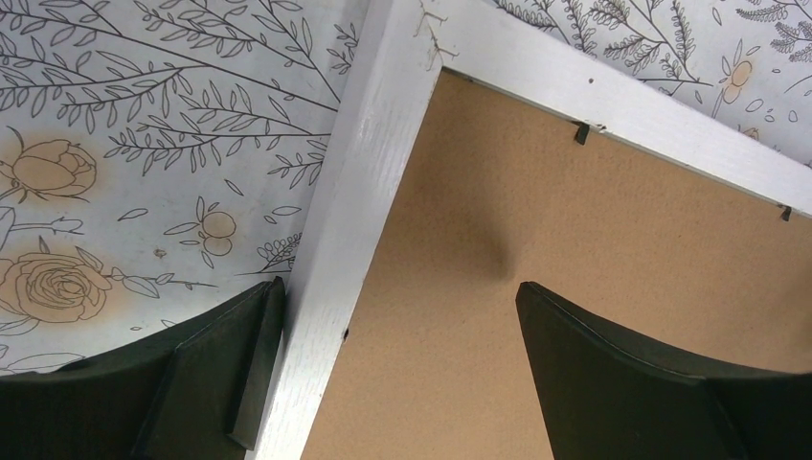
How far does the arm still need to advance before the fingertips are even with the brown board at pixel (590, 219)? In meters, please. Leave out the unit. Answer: 0.033
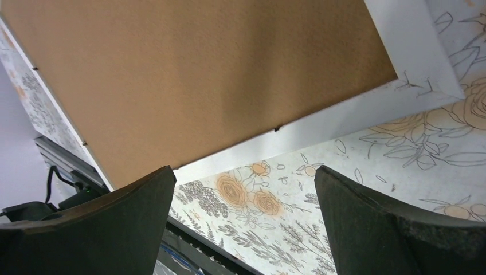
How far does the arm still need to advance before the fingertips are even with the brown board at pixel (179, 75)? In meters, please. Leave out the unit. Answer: 0.097
